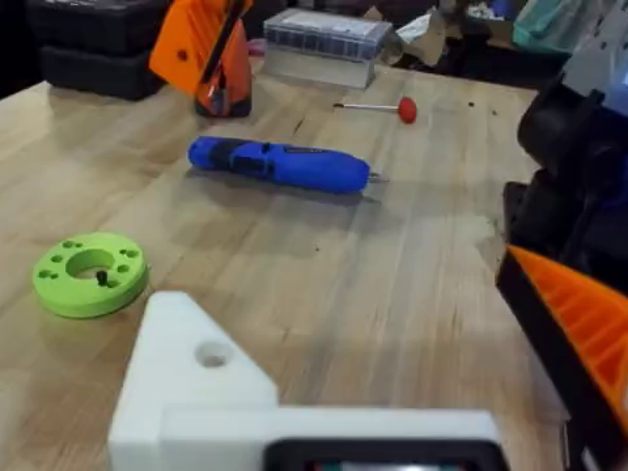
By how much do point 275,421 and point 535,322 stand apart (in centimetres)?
12.8

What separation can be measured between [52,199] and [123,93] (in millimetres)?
273

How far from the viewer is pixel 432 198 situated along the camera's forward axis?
0.556 metres

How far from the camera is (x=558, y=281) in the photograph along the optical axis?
0.191 m

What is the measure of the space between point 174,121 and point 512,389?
529 millimetres

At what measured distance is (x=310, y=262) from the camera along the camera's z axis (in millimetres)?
442

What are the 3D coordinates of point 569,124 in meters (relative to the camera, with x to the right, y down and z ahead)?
(0.200, -0.087, 0.392)

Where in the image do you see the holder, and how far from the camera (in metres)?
[189, 380], 0.121 metres

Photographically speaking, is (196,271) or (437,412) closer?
(437,412)

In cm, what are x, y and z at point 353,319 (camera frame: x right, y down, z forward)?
(3.2, 6.9, 39.0)

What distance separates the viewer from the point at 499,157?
657 mm

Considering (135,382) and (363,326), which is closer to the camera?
(135,382)

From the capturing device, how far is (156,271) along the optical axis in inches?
16.11

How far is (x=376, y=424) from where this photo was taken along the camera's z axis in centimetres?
10.2

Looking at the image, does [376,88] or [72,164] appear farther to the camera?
[376,88]

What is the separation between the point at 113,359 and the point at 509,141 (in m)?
0.604

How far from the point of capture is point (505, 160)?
2.150 feet

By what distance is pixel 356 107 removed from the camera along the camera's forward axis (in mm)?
753
